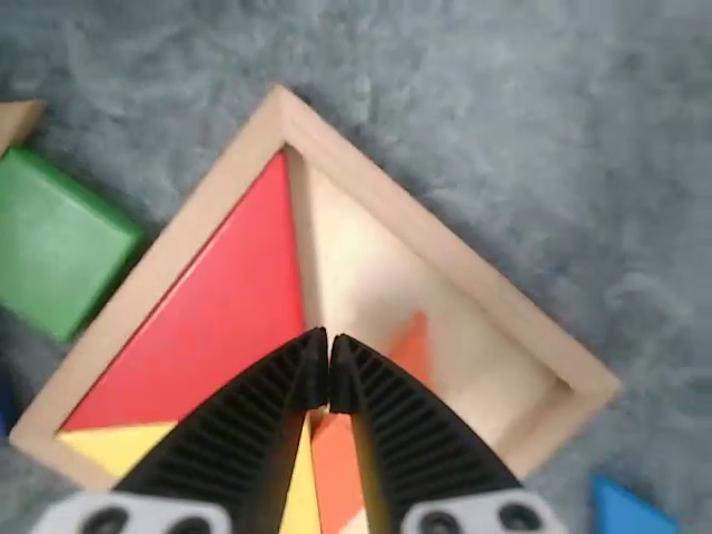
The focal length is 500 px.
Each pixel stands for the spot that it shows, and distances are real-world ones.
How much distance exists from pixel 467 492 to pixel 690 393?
11.0 cm

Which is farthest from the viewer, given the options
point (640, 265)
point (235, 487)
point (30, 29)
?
point (640, 265)

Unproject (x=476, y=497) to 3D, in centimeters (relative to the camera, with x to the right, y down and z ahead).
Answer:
(1.7, 3.5, 7.7)

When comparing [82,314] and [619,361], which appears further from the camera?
[619,361]

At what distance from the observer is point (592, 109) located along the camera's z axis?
0.436 ft

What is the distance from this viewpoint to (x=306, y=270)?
137 mm

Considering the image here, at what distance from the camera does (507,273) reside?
0.465 ft

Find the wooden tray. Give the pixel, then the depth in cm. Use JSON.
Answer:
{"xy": [456, 267], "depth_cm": 13.3}

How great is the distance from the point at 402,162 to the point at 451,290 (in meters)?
0.038

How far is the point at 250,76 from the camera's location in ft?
0.415

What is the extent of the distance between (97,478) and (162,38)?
12.0 cm

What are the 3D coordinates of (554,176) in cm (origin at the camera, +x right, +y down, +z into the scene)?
(5.1, -2.5, 13.6)

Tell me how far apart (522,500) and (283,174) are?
0.088m

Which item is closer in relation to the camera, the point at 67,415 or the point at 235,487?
the point at 235,487

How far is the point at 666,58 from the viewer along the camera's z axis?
13.1cm

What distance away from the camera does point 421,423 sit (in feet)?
0.312

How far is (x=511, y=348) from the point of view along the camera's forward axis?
0.145 meters

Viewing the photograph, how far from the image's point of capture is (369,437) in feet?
0.302
